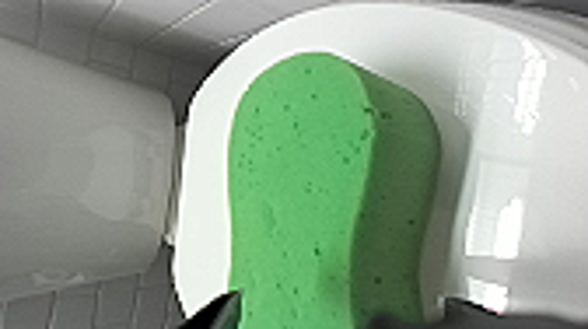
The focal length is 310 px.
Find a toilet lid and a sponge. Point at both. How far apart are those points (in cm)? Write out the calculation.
Toilet lid: at (498, 75), depth: about 14.7 cm
Sponge: at (334, 145), depth: about 14.0 cm
Offset across the image: about 8.8 cm
Depth offset = 14.7 - 14.0 = 0.7 cm
Straight-line distance = sqrt(offset across the image^2 + depth offset^2) = sqrt(8.8^2 + 0.7^2) = 8.8 cm
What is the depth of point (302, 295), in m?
0.14
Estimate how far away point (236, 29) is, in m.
0.44
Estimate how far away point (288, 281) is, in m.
0.15
